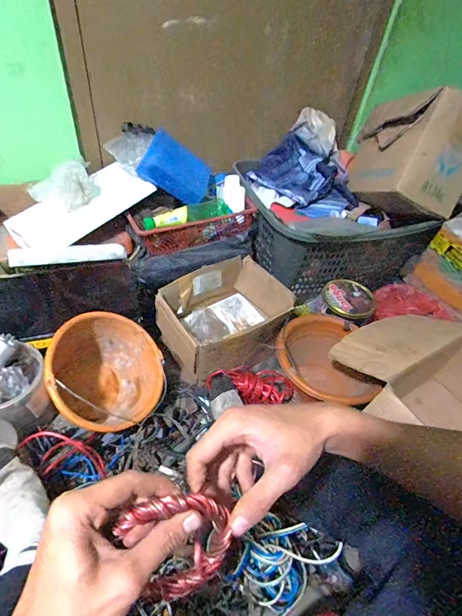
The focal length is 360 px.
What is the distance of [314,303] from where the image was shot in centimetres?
108.2

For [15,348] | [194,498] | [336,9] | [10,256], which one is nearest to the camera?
[194,498]

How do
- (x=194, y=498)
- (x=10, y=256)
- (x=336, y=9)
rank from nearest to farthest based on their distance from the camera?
(x=194, y=498) → (x=10, y=256) → (x=336, y=9)

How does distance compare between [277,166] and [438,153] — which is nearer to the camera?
[438,153]

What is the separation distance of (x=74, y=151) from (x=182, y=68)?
34.7 cm

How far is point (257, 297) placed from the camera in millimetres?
1009

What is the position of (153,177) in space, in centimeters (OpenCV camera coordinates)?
(-19.8, -33.3, 92.4)

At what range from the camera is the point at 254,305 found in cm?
103.1

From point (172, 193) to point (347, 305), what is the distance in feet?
1.864

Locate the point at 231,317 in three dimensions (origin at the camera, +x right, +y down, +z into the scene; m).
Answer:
(0.000, 0.029, 1.028)

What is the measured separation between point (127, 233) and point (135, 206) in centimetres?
7.7

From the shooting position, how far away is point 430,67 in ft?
2.966

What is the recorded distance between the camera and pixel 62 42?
2.657 feet

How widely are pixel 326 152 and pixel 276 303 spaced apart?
1.695 ft

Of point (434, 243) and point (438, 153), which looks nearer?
point (438, 153)

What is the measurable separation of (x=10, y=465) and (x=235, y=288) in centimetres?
67.6

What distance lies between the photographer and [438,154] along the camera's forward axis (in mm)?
914

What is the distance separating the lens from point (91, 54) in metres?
0.836

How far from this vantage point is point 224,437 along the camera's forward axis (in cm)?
29.4

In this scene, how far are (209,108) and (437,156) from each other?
610mm

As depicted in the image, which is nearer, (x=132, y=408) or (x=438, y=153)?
(x=132, y=408)

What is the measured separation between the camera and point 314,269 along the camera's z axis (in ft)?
3.343

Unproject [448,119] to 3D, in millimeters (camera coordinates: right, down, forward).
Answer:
(537, -463, 911)
